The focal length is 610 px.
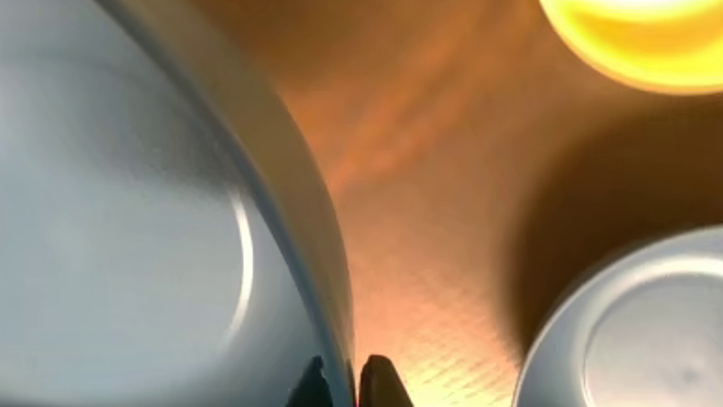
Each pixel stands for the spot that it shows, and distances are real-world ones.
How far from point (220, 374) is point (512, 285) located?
0.186 m

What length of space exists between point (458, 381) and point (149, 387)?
0.196 metres

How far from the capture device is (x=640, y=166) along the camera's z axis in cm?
27.8

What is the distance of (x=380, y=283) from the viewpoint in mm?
308

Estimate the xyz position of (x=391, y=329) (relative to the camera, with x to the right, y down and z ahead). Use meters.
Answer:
(0.015, 0.064, 0.311)

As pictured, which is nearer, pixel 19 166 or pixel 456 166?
pixel 19 166

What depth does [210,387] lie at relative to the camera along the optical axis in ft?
0.474

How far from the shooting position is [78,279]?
141 millimetres

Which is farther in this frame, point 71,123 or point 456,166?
point 456,166

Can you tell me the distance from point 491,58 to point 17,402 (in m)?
0.231

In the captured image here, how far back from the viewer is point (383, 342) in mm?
313

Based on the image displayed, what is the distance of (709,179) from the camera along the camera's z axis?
273 mm

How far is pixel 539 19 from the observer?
0.276 m

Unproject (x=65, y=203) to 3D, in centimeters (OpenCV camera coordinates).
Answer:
(-6.8, 0.0, 13.6)

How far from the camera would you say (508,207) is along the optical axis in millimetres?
291

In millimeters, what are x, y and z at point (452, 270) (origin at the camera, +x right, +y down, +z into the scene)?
(45, 33, 301)

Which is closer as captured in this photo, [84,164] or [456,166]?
[84,164]

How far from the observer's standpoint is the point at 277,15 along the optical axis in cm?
29.9

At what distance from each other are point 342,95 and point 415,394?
15.7cm

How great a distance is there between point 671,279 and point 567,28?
0.413 feet

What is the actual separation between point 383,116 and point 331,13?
0.185ft
